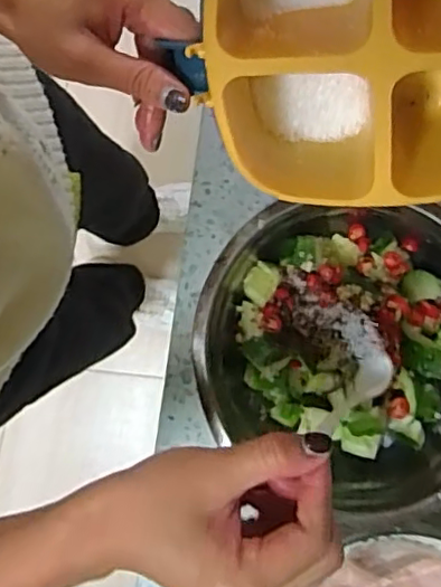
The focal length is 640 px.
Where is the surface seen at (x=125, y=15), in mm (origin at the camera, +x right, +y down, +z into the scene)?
(-43, -126, 271)

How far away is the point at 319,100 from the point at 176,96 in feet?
0.278

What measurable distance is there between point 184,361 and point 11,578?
0.614ft

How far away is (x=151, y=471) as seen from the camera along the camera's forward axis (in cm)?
31.4

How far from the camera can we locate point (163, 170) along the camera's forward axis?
3.998 feet

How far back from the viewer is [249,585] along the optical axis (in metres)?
0.285

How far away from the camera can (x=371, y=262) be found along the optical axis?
44.5 centimetres

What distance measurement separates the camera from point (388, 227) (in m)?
0.454

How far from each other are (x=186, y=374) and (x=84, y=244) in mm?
862

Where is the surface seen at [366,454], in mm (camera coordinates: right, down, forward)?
(100, 101, 460)

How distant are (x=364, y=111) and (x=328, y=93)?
0.022m

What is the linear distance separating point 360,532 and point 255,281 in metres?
0.163

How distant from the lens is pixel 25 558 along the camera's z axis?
324mm

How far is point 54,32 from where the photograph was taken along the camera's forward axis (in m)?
0.279

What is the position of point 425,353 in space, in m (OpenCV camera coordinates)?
(0.138, 0.036, 0.439)

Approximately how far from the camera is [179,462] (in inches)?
12.30

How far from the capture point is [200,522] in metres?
0.297
